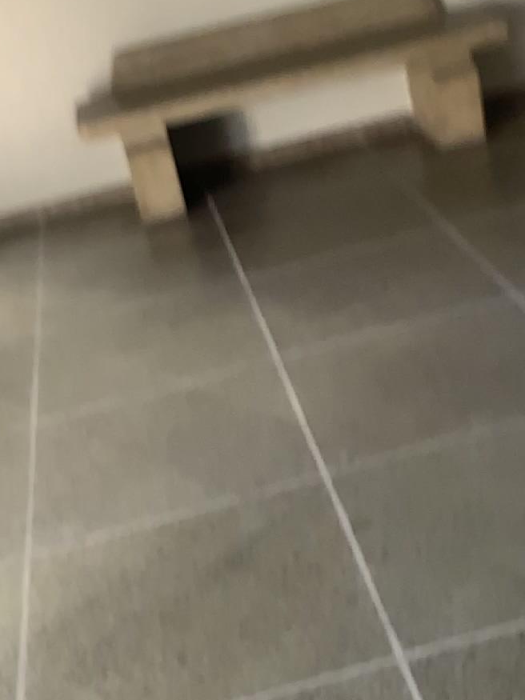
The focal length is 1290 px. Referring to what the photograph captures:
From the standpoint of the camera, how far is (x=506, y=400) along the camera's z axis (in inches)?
120

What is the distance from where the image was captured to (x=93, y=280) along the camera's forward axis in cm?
446

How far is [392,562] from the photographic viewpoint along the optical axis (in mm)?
2556

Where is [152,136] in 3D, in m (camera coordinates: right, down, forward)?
(-0.42, -0.81, 4.87)

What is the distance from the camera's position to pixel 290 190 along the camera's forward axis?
16.0ft

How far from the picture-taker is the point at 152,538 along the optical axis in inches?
111

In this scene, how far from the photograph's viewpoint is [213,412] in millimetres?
3298

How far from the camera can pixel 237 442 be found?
313 centimetres

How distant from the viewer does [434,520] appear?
2653 millimetres

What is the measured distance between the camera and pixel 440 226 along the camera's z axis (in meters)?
4.18
